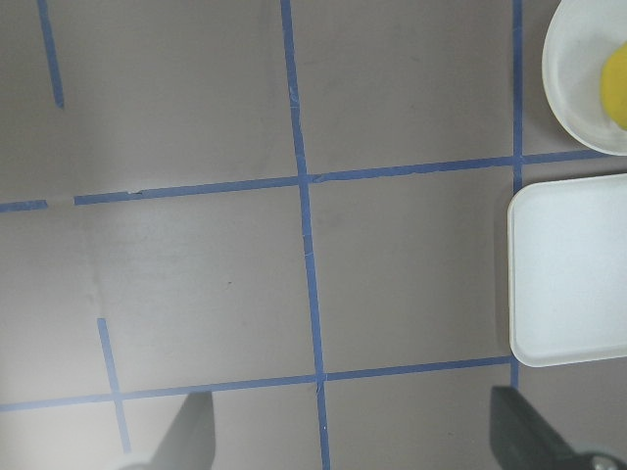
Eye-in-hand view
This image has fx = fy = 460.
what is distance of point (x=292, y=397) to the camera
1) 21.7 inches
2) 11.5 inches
1)
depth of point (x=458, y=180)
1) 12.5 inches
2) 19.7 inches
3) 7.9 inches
2)
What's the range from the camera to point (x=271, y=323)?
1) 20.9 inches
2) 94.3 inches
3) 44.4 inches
1)
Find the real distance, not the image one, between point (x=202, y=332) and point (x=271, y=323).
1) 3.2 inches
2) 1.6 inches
1)
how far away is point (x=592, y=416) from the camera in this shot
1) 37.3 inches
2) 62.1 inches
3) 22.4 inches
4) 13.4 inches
3)
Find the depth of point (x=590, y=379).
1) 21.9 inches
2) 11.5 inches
1)
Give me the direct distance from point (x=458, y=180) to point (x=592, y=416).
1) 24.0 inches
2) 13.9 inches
2)
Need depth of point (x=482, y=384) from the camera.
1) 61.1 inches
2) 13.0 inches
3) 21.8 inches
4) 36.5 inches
3)
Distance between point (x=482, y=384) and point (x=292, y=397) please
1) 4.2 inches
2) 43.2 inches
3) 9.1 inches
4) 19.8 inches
3)
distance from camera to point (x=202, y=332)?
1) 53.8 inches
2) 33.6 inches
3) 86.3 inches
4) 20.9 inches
4)
